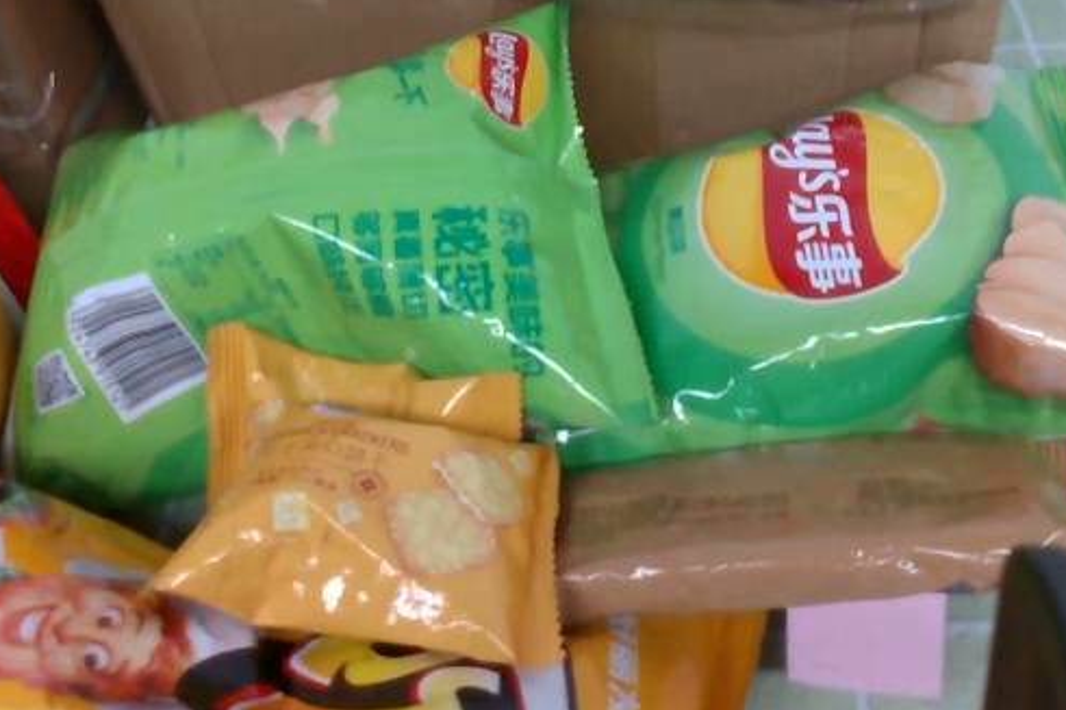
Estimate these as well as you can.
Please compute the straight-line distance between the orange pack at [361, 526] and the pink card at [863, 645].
Between the orange pack at [361, 526] and the pink card at [863, 645], the distance is 12.0 cm.
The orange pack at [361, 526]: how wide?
Side to side, the width of the orange pack at [361, 526] is about 5.1 cm.
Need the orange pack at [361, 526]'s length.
The span of the orange pack at [361, 526] along its longest direction is 7.6 cm.
